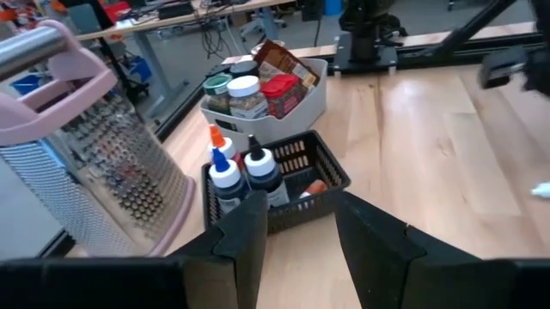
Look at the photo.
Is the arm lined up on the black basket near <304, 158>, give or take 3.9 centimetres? No.
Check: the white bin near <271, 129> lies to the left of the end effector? Yes.
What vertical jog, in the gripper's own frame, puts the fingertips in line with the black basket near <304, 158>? In the gripper frame, the vertical correction needed to align with the black basket near <304, 158> is 7.6 centimetres down.
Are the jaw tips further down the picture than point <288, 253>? No.
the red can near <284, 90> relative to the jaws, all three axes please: The move is 0.1 centimetres left, 0.7 centimetres up and 32.8 centimetres forward.
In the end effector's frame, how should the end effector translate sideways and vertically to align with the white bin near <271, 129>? The sideways and vertical offset from the gripper's axis to the white bin near <271, 129> is 1.8 centimetres left and 4.0 centimetres down.
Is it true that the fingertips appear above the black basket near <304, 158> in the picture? No.
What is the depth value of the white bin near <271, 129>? Approximately 38.7 centimetres.
